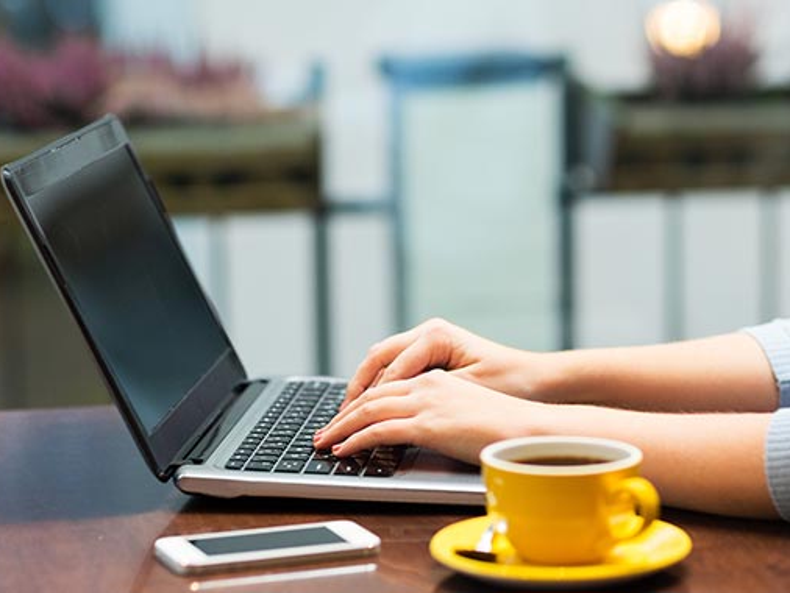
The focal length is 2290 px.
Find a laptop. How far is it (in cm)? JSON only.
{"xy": [189, 345], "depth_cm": 163.8}
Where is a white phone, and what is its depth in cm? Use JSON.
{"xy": [264, 546], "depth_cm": 135.2}
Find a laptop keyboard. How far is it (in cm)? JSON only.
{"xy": [297, 437], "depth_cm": 154.6}
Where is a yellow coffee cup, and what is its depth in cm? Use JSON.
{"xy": [565, 497], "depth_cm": 126.9}
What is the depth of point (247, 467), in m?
1.465
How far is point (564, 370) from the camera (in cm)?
162.5
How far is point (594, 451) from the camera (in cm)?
132.1
